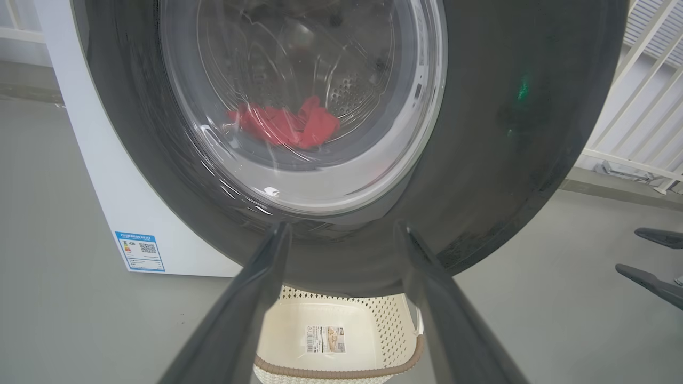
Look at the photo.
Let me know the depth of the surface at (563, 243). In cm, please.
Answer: 105.6 cm.
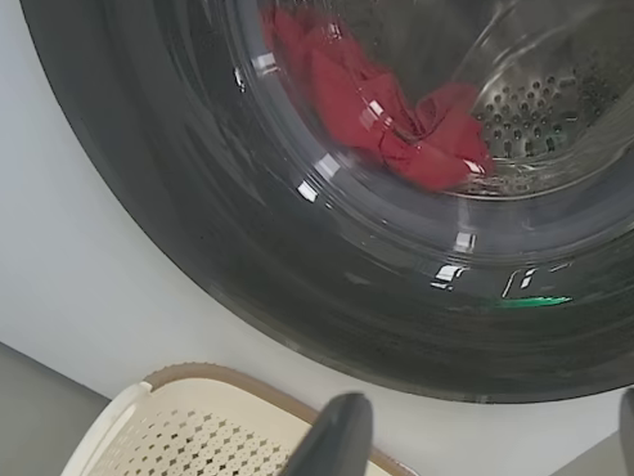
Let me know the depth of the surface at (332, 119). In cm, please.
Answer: 47.6 cm.
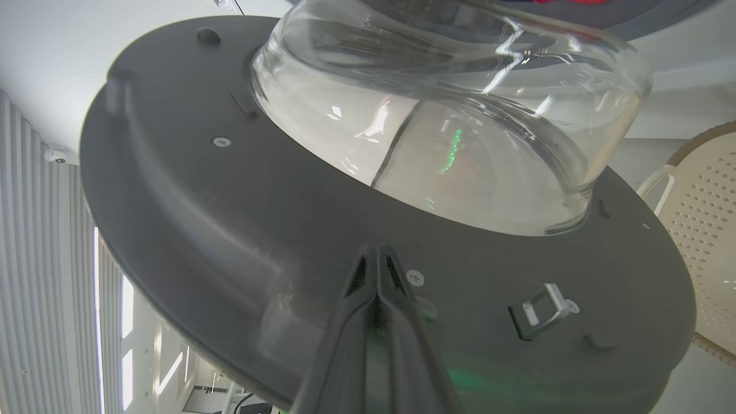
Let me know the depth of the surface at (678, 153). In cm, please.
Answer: 50.5 cm.
